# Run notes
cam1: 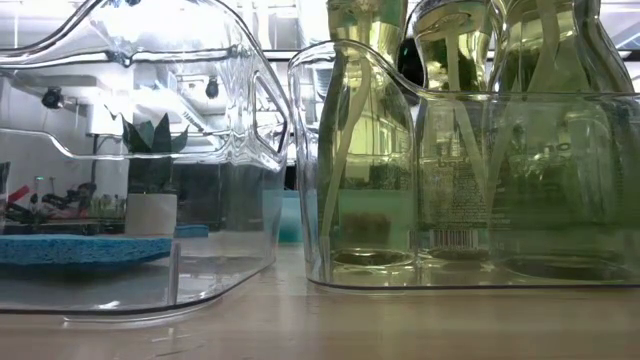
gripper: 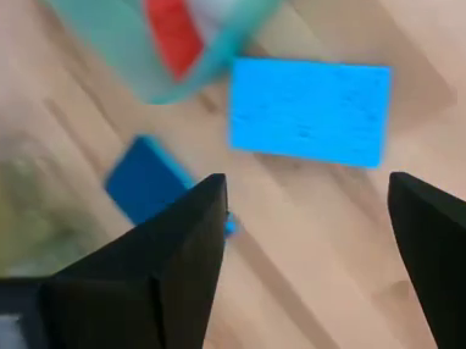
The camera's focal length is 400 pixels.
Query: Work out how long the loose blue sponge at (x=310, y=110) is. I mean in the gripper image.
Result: 0.11 m.
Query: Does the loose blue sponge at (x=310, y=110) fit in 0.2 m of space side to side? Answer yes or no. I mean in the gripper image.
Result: Yes.
